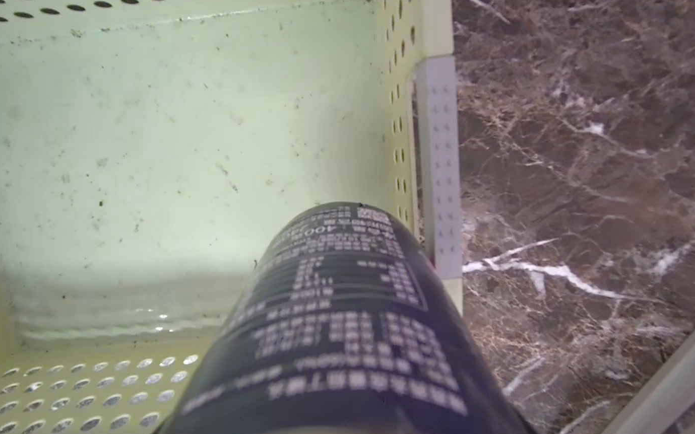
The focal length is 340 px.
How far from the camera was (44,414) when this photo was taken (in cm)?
16.9

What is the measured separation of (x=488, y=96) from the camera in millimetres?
211

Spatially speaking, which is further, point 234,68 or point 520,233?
point 520,233

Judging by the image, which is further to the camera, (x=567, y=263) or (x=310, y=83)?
(x=567, y=263)

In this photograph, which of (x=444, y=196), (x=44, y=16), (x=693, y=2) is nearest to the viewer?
(x=444, y=196)

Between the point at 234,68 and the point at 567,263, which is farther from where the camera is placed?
the point at 567,263

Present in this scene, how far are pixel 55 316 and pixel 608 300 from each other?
0.374 m

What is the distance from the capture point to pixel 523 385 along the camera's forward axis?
24.0 centimetres

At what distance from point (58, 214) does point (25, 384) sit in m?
0.098

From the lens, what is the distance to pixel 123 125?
205 mm

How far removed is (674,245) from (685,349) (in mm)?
67

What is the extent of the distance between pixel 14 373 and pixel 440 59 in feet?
0.968

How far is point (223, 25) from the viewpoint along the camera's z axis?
19.9cm

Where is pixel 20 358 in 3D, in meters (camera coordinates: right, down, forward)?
(-0.223, 0.090, 0.219)

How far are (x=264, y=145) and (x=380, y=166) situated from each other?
0.240ft

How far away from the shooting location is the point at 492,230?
0.732 feet

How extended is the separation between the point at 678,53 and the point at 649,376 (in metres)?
0.196

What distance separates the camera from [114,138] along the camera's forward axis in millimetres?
206

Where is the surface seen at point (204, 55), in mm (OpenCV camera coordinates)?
(-86, -91, 201)

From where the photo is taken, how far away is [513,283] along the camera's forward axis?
22.9 cm

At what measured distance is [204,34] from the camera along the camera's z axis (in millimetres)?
199

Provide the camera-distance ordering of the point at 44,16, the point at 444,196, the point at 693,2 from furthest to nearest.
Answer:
the point at 693,2 → the point at 44,16 → the point at 444,196

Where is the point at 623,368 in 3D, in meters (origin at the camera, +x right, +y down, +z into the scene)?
(0.189, 0.097, 0.240)
